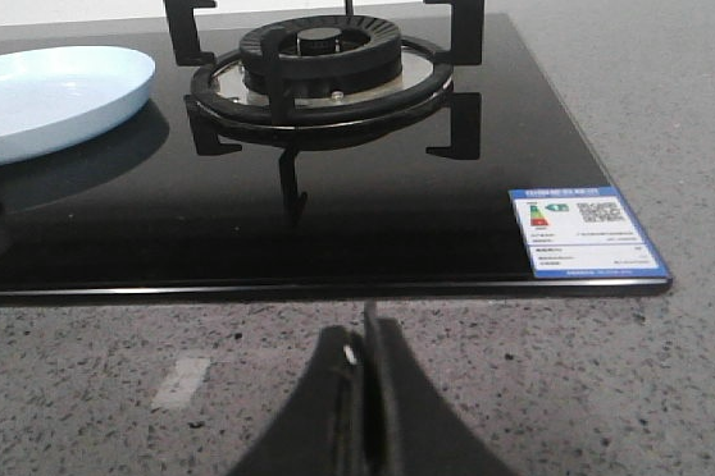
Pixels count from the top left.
1. Tell me if the blue label near column 582, row 234 is further right than the fingers.
A: No B: Yes
B
2. How far forward, along the gripper's axis, is the blue label near column 582, row 234 from the tips of the jaws?
A: 134 mm B: 213 mm C: 338 mm
A
